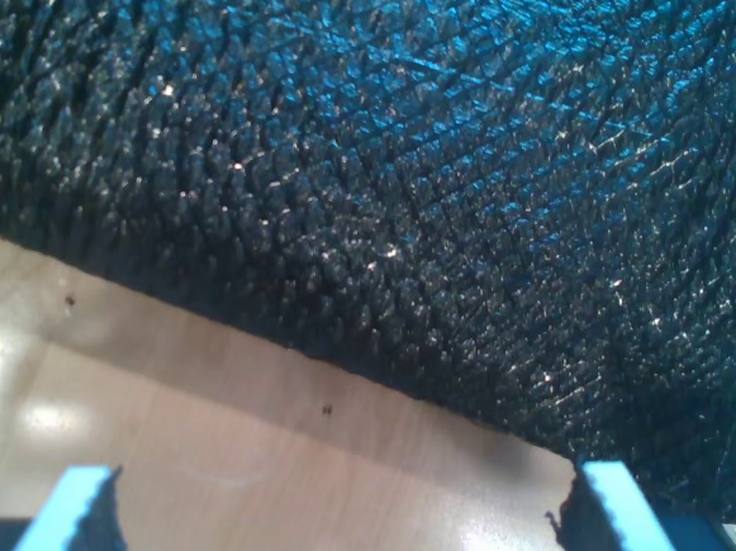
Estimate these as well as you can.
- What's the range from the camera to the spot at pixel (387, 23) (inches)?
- ~9.5 in
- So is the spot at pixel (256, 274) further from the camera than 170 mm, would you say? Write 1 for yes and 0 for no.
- 1
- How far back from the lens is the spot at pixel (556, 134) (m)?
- ~0.259 m
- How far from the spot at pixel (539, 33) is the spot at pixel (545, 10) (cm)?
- ~0.9 cm
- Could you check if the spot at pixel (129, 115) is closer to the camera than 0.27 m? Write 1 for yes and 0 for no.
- 1
